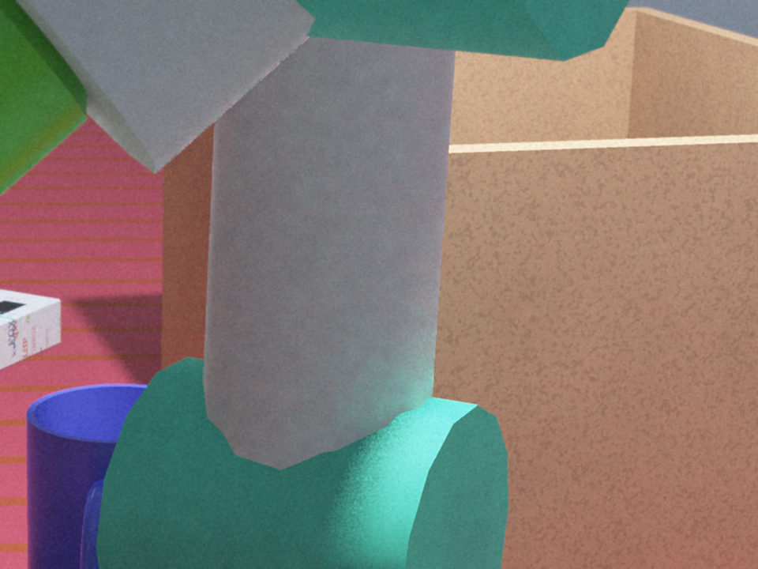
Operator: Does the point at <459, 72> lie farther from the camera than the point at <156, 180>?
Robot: No
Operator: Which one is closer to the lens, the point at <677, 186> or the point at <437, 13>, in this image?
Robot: The point at <437, 13> is in front.
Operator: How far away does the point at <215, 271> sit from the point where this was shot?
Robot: Approximately 669mm.
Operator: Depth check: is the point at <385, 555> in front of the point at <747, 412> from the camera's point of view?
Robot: Yes
